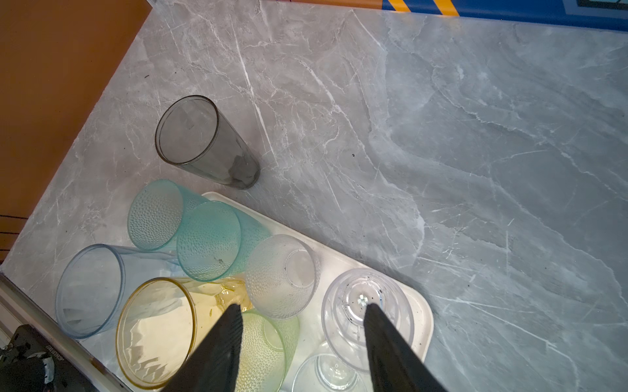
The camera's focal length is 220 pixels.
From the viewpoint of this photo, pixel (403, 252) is 29.7 centimeters away.
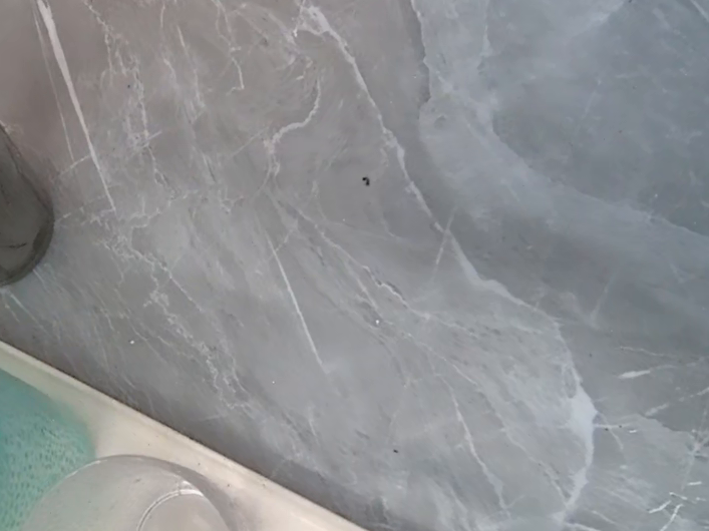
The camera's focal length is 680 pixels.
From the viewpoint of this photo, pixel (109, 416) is 29.2 centimeters away.
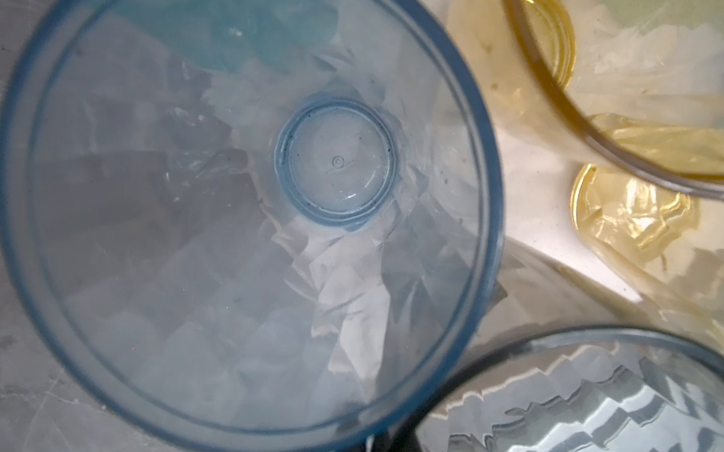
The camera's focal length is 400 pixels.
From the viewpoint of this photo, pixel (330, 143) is 19.2 centimeters away.
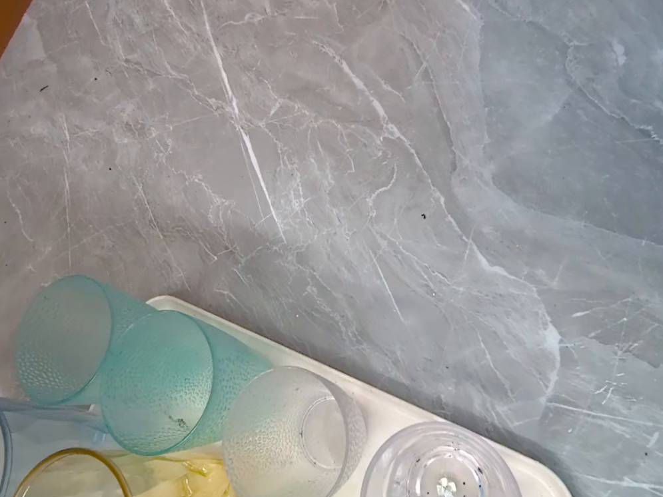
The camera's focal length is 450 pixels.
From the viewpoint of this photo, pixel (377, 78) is 43.5 centimeters away.
